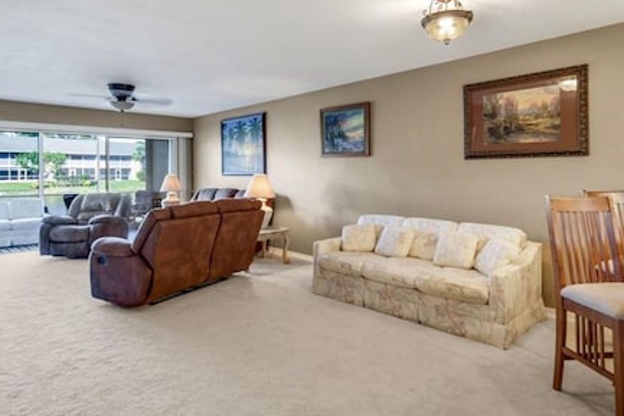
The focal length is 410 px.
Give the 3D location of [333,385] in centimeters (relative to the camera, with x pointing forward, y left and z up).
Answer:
(252, -13, -104)

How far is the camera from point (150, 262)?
3.78 metres

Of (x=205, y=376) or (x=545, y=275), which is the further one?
(x=545, y=275)

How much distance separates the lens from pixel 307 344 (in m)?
3.08

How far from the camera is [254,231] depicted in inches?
191

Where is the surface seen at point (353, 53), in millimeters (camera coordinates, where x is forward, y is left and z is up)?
(4009, -419, 1559)

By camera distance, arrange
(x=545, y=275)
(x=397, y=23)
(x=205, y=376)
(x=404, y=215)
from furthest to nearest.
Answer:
(x=404, y=215) → (x=545, y=275) → (x=397, y=23) → (x=205, y=376)

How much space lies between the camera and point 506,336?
3.00 m

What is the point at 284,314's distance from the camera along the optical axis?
12.1ft

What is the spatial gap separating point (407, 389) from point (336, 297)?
5.42 ft

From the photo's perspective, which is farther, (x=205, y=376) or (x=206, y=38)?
(x=206, y=38)

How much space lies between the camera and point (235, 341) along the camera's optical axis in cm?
312

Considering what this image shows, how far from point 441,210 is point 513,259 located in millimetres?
1208

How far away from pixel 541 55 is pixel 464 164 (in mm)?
1201

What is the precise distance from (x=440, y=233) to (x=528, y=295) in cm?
89

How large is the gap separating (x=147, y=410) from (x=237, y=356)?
28.4 inches

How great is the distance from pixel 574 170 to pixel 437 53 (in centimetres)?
164

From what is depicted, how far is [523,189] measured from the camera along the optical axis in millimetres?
3805

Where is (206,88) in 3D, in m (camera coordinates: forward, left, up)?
(5.53, 1.46, 1.67)

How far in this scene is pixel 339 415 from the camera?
2223mm

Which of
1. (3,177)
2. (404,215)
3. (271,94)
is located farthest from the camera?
(3,177)

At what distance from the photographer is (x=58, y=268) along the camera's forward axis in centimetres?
541

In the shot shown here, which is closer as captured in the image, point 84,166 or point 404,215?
point 404,215
